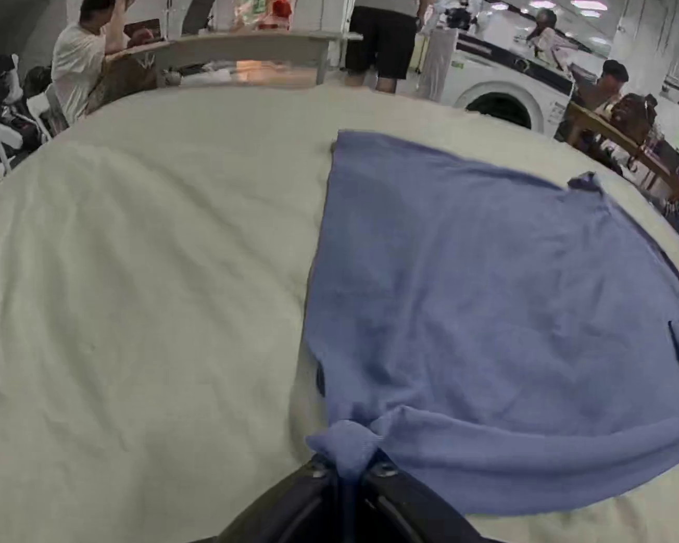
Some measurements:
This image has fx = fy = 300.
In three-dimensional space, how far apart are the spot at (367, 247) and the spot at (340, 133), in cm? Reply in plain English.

Measured in 3D, the distance from the spot at (367, 247) to the spot at (340, 133) is 22.8 cm.

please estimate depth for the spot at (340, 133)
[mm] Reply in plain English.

Looking through the camera, the spot at (340, 133) is about 388 mm away.

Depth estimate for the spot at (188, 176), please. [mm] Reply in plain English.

From the viewpoint of this photo, the spot at (188, 176) is 301 mm away.

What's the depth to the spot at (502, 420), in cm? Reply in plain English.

From where the picture was taken, the spot at (502, 420) is about 14.8 cm away.

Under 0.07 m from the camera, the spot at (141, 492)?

no

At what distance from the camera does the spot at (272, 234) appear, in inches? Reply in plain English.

The estimated depth of the spot at (272, 234) from the camera is 9.4 in.

